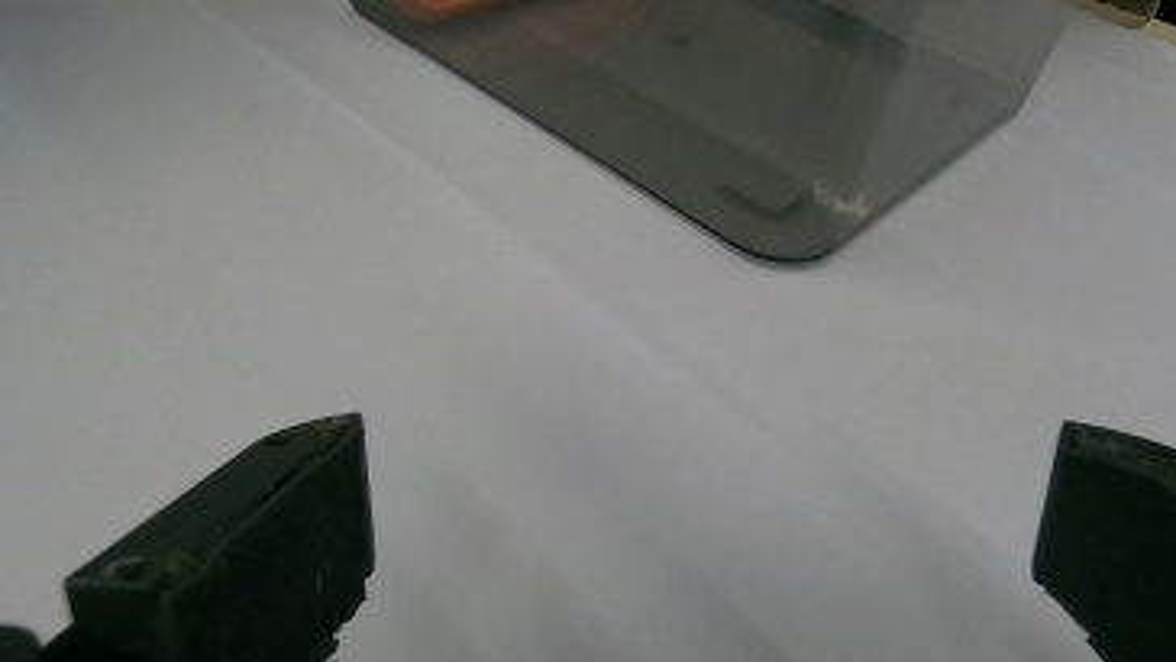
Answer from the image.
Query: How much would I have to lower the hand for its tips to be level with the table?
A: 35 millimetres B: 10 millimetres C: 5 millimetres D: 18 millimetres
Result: A
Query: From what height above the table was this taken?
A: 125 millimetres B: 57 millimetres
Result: A
